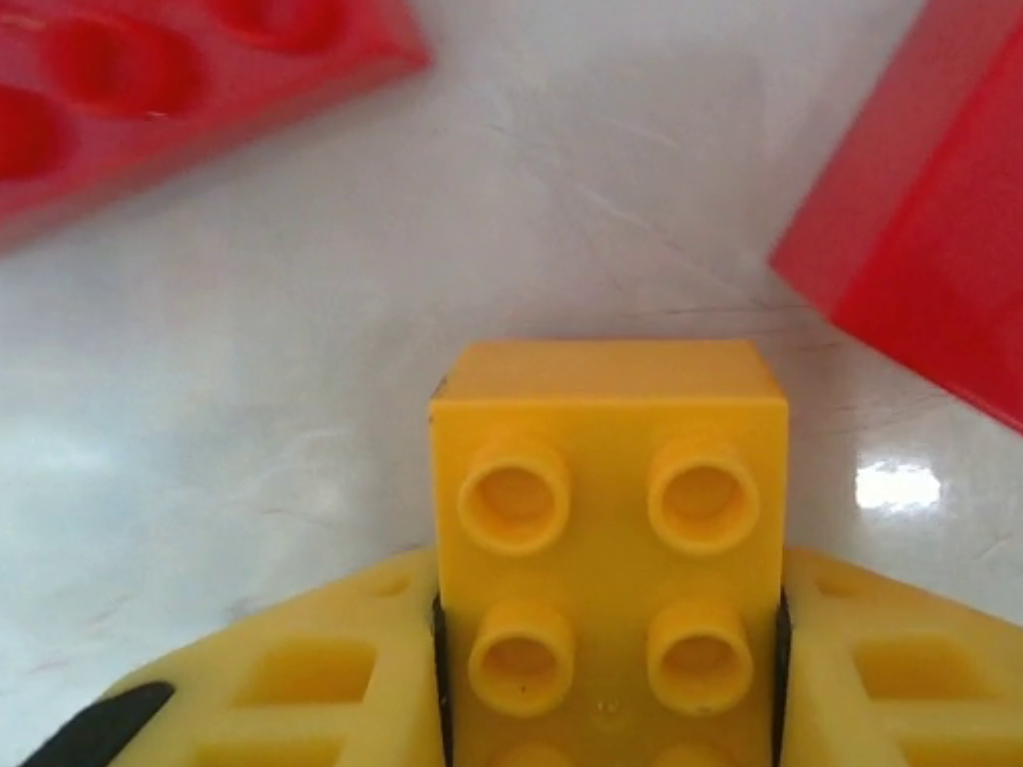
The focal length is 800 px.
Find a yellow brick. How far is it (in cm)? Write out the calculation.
Position in the image: (609, 472)
Endpoints: (439, 559), (781, 559)
Size in pixels = 781 - 439 = 342 px
True size ≈ 3.1 cm
Distance = focal length × true size / size in pixels = 800 × 3.1 / 342 = 7.3 cm
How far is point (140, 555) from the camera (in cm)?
10.3
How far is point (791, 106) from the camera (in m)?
0.09
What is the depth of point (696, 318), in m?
0.10
